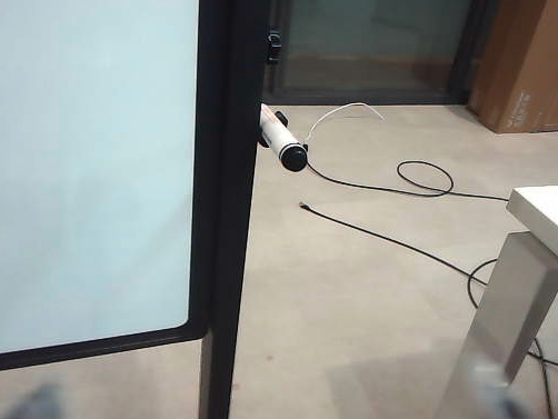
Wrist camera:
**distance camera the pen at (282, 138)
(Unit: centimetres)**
About 29.0 centimetres

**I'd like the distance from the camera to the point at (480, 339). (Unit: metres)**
About 0.546 metres

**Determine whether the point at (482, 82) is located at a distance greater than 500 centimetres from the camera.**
No

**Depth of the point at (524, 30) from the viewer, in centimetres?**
About 239.9 centimetres

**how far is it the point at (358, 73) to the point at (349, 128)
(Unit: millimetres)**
About 370 millimetres

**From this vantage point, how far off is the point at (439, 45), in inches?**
About 104.8 inches

